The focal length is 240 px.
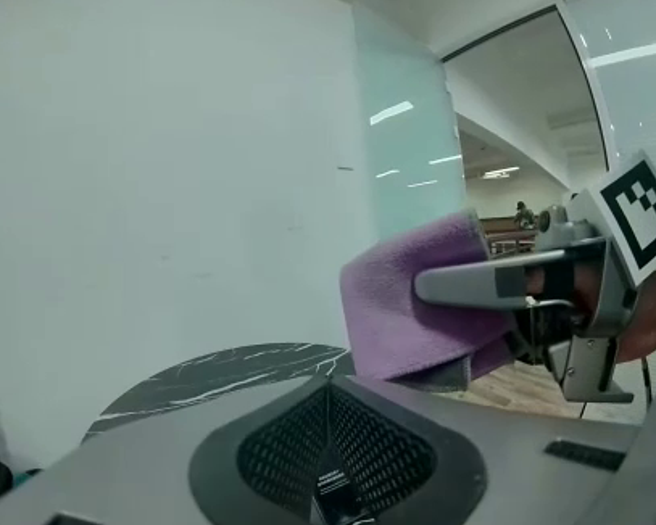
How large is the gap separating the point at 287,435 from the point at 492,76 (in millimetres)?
3491

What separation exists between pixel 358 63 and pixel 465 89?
1.526m

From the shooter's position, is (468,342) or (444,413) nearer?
(444,413)

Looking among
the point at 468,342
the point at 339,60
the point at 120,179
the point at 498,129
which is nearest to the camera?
the point at 468,342

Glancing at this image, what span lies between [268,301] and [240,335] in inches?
6.53

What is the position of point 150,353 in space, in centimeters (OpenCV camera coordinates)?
(-61.5, 31.8, 70.8)

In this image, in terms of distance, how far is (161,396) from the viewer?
53.1cm

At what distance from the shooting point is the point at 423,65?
4.153 feet

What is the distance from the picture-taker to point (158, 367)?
719 mm

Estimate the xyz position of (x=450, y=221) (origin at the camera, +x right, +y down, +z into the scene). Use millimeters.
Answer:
(91, -31, 168)

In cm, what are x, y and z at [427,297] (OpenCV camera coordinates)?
(7.1, 2.5, 16.4)

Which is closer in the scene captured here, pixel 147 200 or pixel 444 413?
pixel 444 413

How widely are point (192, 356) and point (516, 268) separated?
952 millimetres

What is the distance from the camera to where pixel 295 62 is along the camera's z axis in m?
0.910

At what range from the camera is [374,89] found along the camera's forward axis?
1.098 metres

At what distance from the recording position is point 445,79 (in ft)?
4.514

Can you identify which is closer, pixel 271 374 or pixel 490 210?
pixel 271 374

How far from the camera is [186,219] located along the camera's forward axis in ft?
2.526

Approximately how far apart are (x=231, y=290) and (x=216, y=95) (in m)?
0.752

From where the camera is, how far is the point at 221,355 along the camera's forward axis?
78.8 centimetres

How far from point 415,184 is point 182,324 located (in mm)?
1276

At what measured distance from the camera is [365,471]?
0.251ft

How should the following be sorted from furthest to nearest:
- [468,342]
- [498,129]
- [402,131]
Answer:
[498,129] > [402,131] > [468,342]
